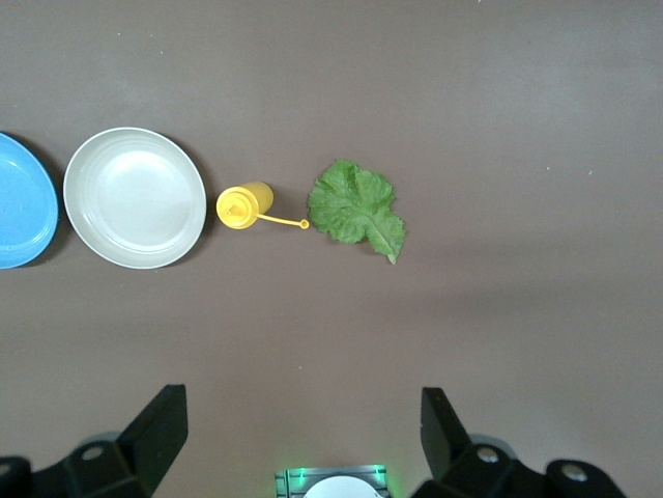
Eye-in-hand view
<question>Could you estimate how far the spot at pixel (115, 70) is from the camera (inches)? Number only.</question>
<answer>21.3</answer>
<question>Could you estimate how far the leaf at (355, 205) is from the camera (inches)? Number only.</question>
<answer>22.8</answer>
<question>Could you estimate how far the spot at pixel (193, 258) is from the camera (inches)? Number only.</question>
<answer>23.9</answer>
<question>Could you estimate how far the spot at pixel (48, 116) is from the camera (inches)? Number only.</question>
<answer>21.8</answer>
